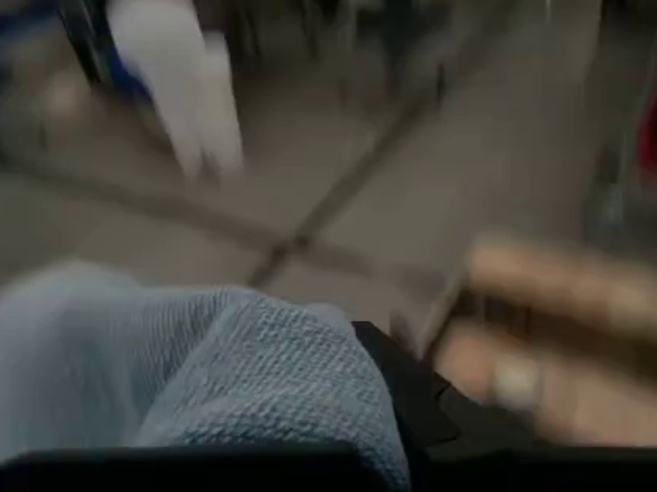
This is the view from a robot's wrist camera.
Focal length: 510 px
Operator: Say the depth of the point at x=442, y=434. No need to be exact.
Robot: Around 6 cm.
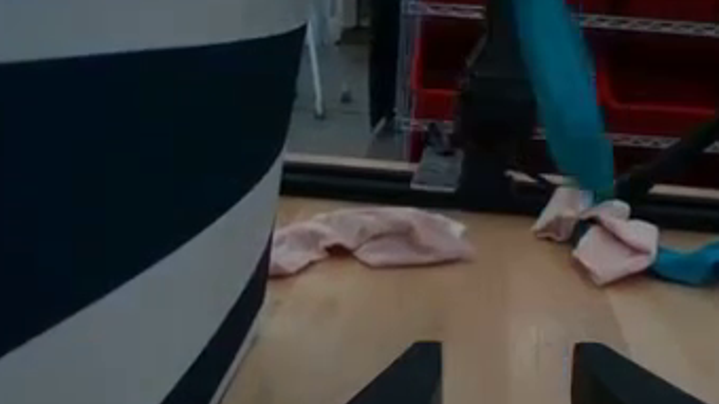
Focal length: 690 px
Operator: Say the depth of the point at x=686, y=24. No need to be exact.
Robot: Around 209 cm.
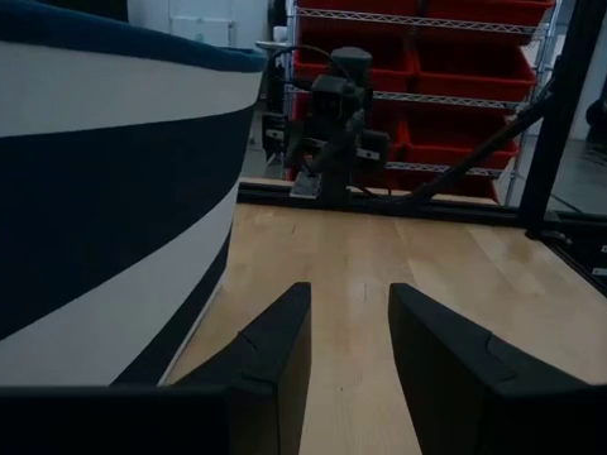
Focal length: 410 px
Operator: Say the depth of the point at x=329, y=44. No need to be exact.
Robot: Around 108 cm.
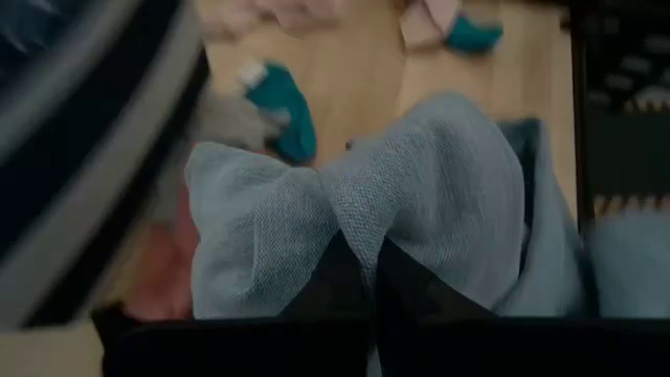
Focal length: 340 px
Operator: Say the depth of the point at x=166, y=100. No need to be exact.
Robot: Around 33 cm.
